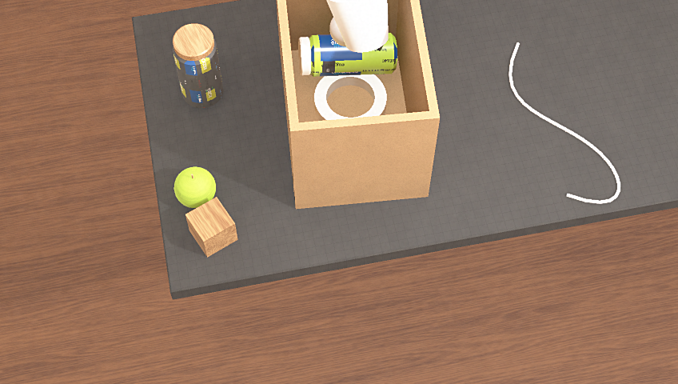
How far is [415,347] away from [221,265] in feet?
3.237

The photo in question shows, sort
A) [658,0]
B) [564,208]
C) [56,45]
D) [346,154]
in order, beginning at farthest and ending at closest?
1. [56,45]
2. [658,0]
3. [564,208]
4. [346,154]

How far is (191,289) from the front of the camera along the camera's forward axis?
5.293 feet

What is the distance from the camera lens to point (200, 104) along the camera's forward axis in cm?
174.2

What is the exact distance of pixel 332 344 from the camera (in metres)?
2.524

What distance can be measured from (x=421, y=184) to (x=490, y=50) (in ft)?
0.990

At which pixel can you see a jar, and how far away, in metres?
(342, 59), 1.704 metres

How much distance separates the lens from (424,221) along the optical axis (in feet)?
5.457

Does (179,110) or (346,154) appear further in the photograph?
(179,110)

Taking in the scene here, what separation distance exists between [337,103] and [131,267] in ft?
3.384

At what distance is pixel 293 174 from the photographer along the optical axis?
62.28 inches

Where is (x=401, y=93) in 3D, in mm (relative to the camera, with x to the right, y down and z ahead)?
(99, -156, 1769)

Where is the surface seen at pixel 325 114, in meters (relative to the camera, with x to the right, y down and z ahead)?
(-0.020, -0.119, 1.721)

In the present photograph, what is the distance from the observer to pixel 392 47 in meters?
1.711

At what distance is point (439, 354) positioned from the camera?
8.246 ft

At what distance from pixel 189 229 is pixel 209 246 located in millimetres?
57

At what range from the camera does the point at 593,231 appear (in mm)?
2662
